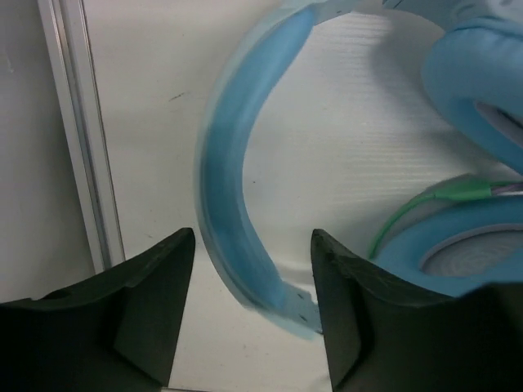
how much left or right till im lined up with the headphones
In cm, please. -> 10.4cm right
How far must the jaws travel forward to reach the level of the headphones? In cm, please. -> about 5.9cm
